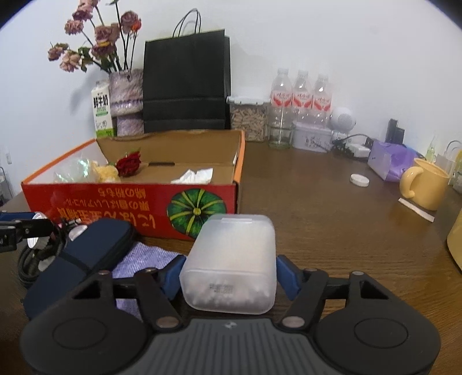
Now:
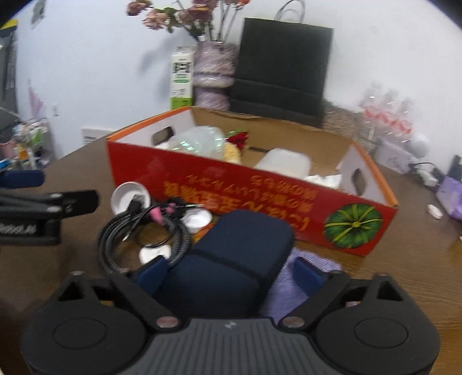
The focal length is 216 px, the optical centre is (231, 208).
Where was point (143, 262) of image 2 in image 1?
[39, 269]
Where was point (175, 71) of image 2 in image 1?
[95, 105]
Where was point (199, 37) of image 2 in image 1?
[110, 70]
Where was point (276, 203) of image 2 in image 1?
[122, 208]
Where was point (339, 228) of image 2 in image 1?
[183, 218]
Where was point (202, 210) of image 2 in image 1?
[82, 226]
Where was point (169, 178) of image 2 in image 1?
[58, 205]
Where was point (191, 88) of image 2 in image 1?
[111, 118]
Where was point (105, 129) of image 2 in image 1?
hidden
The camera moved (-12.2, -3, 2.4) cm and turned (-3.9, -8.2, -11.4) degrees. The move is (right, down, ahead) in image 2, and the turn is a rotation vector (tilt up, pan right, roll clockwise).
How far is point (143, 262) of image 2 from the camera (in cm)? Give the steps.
Match in image 1: (39, 269)
Lens distortion: too large to triangulate
Estimated depth ≈ 16.6 cm
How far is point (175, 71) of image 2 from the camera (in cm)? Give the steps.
Match in image 1: (95, 105)
Lens distortion: too large to triangulate
Estimated depth ≈ 57.1 cm
